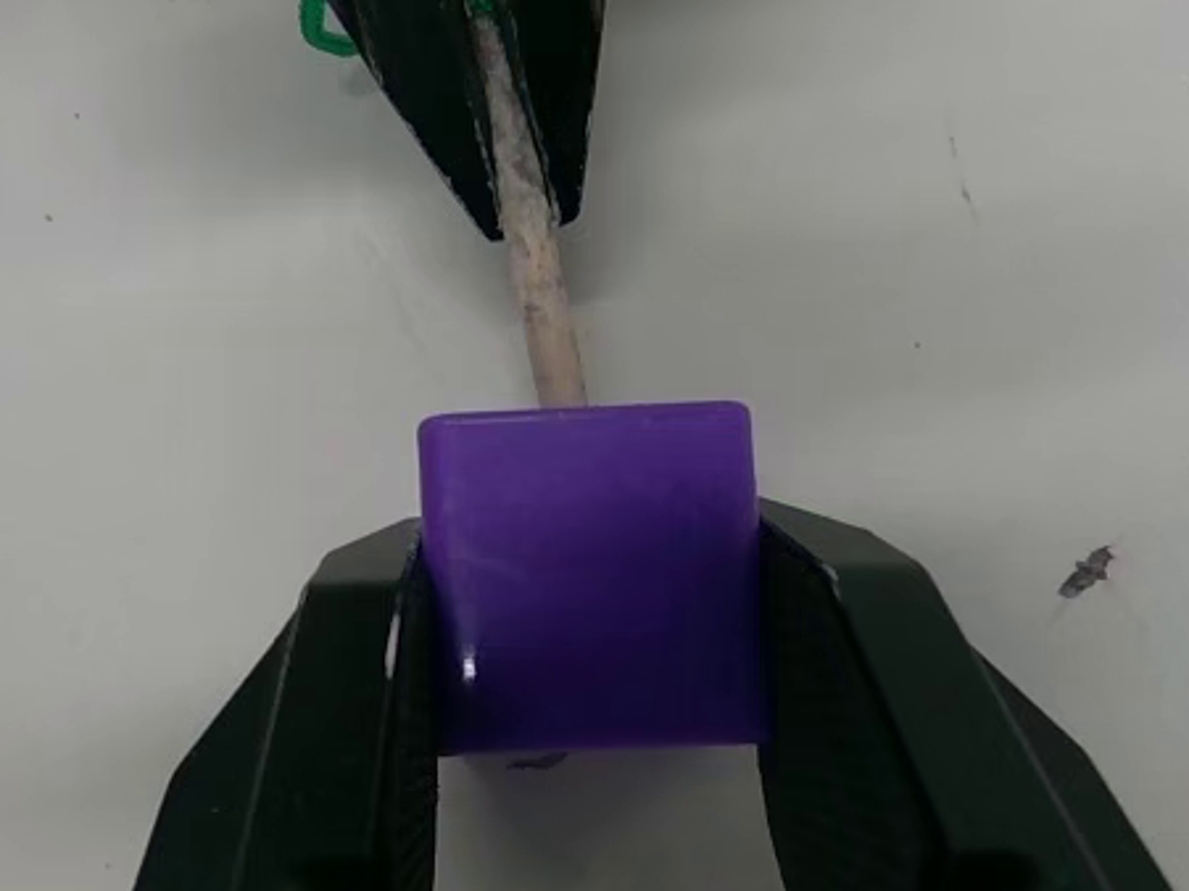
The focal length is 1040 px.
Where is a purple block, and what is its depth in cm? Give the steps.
Position in the image: (586, 533)
Endpoints: (585, 410), (599, 747)
Apparent size = √((599 − 585)² + (747 − 410)²) = 337 px
True size ≈ 2.7 cm
Depth = focal length × true size / apparent size = 1040 × 2.7 / 337 = 8.3 cm
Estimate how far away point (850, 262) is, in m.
0.117
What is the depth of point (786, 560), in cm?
8.0
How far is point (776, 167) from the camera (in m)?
0.121
